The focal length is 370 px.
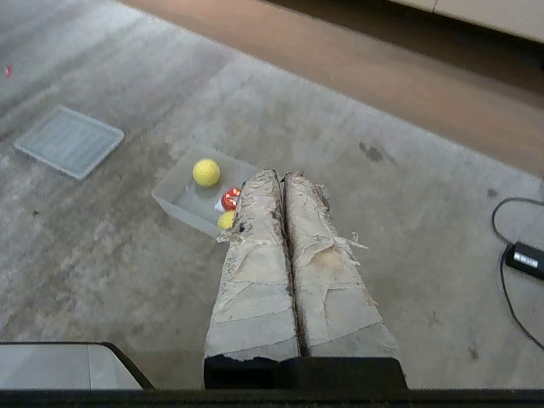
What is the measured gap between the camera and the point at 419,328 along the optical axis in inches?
27.74

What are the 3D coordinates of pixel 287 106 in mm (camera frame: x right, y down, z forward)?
(43, -282, 1060)

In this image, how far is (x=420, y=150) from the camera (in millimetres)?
957

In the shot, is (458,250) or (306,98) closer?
(458,250)

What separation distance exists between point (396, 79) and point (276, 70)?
36.8 cm

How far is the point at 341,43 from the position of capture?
1.24 m

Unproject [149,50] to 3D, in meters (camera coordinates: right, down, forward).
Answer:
(-0.431, -0.539, 1.244)

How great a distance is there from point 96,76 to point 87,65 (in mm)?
78

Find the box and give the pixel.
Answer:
[179, 198]

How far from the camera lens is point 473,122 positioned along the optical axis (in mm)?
1017

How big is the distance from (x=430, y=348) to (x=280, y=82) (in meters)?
0.82

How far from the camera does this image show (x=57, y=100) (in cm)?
109.7

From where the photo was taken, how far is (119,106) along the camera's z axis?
1077mm

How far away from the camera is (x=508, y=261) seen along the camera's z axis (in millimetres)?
773

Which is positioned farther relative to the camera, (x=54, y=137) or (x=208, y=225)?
(x=54, y=137)

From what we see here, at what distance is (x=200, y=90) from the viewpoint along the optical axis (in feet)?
3.64

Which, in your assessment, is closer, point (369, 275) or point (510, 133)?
point (369, 275)

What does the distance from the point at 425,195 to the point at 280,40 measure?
0.75m
